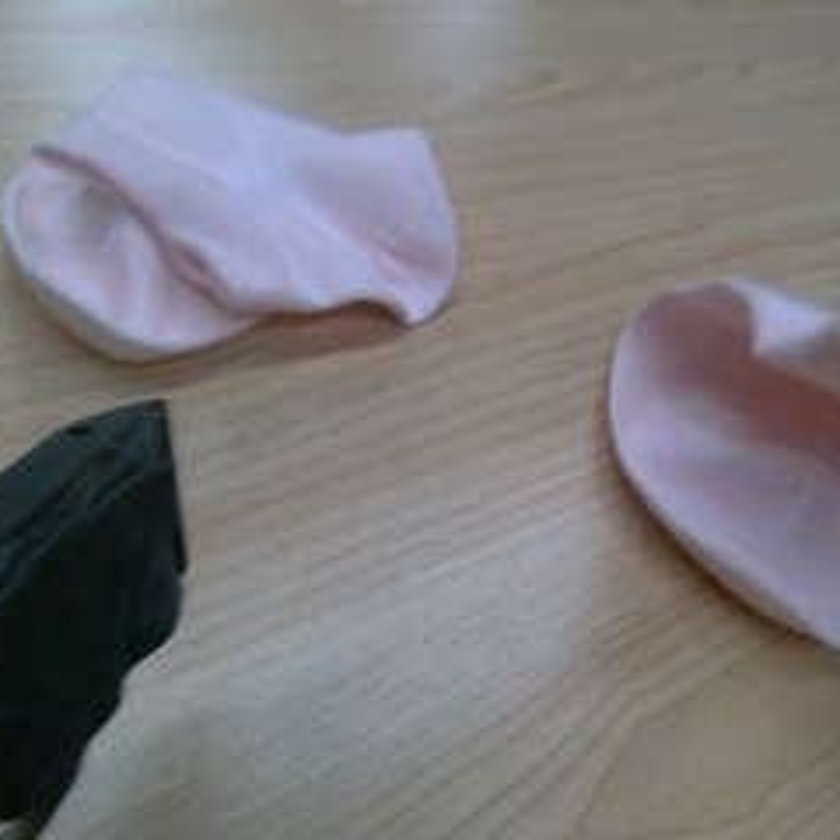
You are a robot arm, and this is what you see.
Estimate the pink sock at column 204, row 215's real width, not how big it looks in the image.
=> 10.0 cm
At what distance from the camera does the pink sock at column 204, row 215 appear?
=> 16.8 cm
